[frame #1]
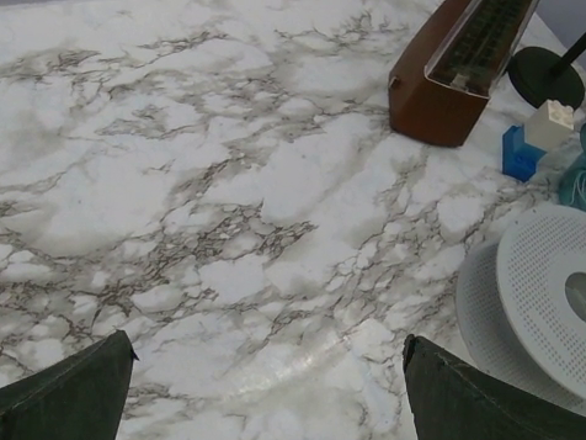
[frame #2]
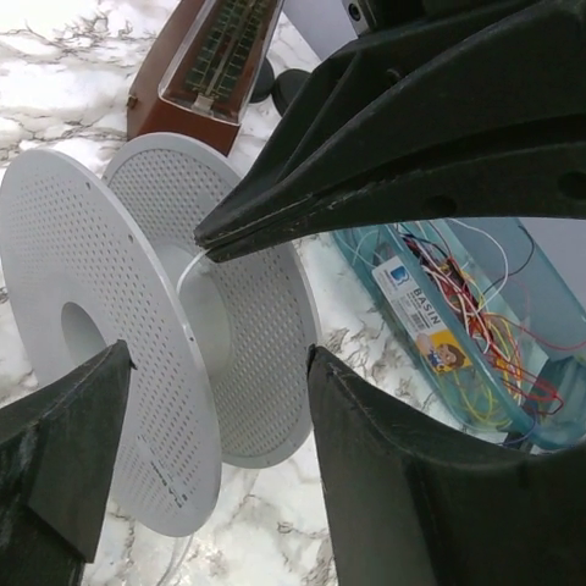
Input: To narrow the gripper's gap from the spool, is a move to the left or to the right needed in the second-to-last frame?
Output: Right
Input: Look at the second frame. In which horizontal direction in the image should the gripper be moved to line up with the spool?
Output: Left
